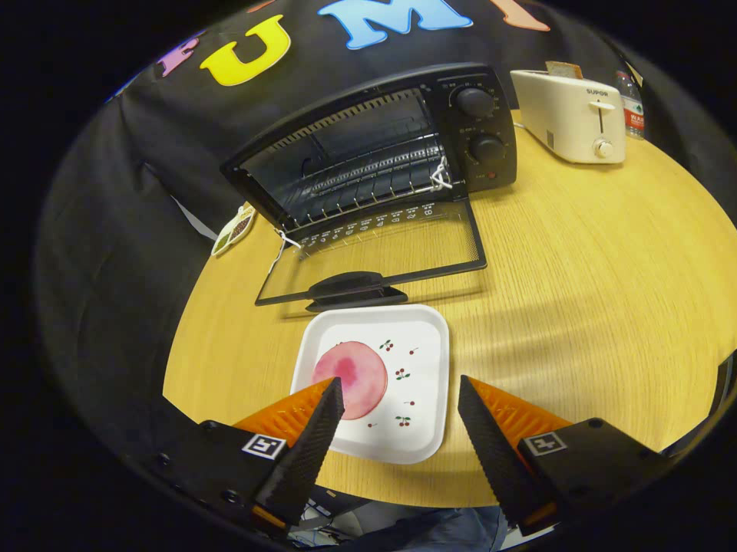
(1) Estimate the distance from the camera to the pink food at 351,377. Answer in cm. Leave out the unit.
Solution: 19.5
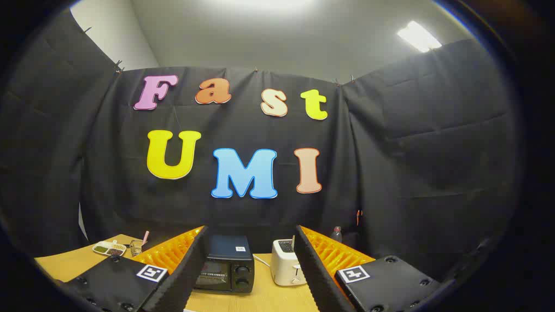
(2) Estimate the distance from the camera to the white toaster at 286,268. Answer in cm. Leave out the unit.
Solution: 41.2
